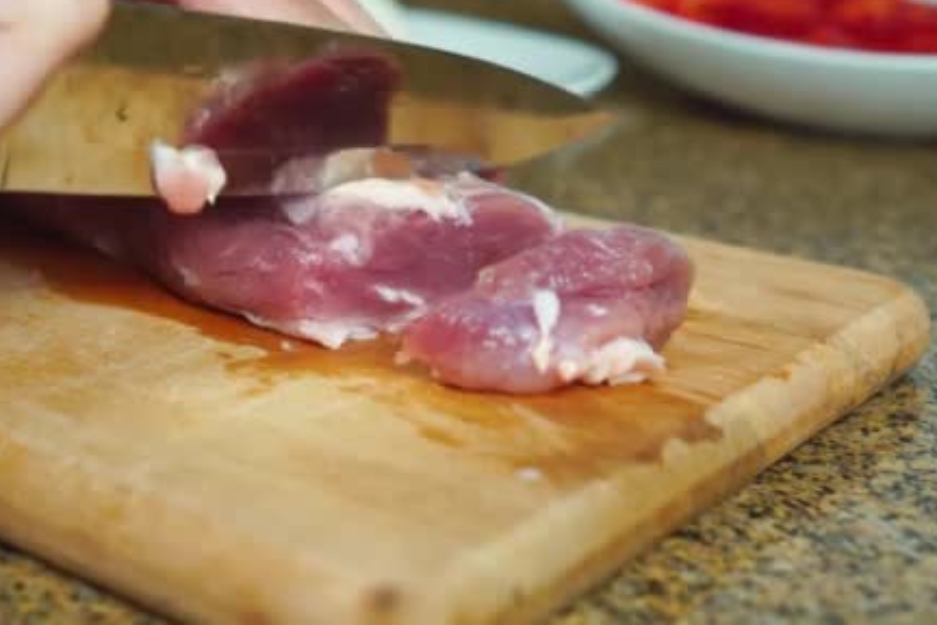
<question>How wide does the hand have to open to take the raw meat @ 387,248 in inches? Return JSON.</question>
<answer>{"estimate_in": 2.7}</answer>
